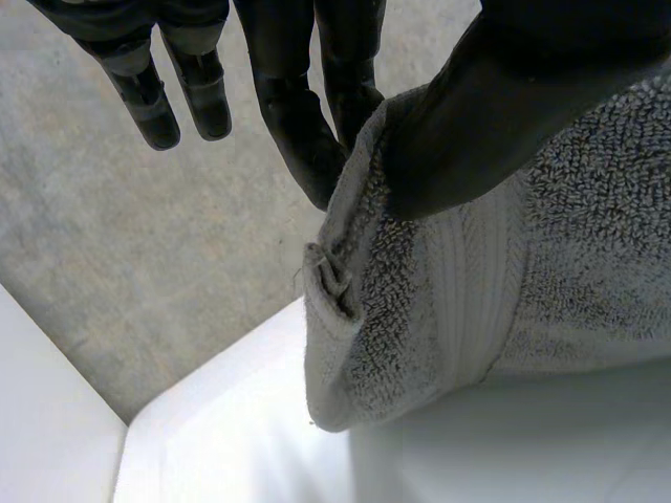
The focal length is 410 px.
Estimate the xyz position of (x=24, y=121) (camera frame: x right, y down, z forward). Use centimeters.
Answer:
(-41.8, -18.0, 54.7)

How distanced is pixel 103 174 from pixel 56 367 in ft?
0.893

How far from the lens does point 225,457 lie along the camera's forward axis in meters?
0.424

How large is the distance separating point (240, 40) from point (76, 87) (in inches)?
9.61

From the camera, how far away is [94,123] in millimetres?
575

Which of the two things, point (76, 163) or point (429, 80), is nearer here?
point (76, 163)

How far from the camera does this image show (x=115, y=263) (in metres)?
0.606

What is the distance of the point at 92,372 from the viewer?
0.611m

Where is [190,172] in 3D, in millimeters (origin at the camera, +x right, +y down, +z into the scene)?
(-224, -127, 628)

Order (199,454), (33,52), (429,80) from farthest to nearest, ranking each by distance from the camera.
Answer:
(429,80)
(33,52)
(199,454)

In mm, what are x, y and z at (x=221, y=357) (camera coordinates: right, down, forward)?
(-182, 163, 651)

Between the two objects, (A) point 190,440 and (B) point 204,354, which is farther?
(B) point 204,354

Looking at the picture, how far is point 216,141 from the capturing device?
0.636m

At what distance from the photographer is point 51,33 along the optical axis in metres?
0.546

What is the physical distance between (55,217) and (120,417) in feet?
1.030

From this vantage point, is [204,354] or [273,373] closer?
[273,373]

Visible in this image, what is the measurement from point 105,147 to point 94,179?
49mm

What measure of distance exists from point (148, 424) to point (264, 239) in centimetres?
32.2

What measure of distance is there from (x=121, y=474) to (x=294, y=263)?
37.9cm

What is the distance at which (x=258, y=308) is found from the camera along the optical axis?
2.269 ft

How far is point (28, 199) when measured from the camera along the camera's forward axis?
1.831 feet

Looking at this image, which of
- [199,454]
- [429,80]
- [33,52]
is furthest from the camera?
[429,80]

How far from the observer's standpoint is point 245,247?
0.673m
